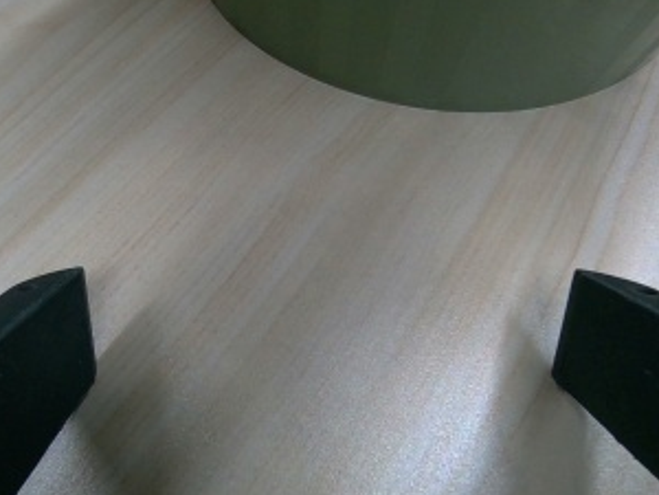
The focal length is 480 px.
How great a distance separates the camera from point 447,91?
0.128m

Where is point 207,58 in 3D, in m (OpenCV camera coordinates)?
(-0.036, -0.055, 0.136)

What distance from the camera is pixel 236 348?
0.098m

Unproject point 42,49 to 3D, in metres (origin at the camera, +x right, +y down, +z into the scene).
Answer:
(-0.084, -0.058, 0.132)

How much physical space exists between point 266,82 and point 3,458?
10.9 centimetres

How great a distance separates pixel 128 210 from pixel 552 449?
4.11 inches

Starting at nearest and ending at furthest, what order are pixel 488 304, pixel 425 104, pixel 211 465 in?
pixel 211 465, pixel 488 304, pixel 425 104

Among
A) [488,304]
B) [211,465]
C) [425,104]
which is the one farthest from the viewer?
[425,104]

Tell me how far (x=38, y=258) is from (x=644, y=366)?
117 millimetres

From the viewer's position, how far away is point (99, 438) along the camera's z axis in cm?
8.7

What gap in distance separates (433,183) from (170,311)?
7.1 cm

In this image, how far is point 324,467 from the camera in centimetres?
9.0

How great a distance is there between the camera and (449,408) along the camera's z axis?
9.8 cm

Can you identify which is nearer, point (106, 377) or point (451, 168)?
point (106, 377)

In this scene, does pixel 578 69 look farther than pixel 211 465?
Yes

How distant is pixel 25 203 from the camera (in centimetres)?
10.9

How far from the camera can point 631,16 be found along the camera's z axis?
11.3 centimetres

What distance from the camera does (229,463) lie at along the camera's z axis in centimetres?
8.8

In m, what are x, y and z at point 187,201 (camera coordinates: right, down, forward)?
(-0.035, -0.011, 0.114)

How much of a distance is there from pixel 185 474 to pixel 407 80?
0.106 m

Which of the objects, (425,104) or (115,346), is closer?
(115,346)

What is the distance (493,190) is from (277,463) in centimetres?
8.2

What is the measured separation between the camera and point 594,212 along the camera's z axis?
0.403 feet
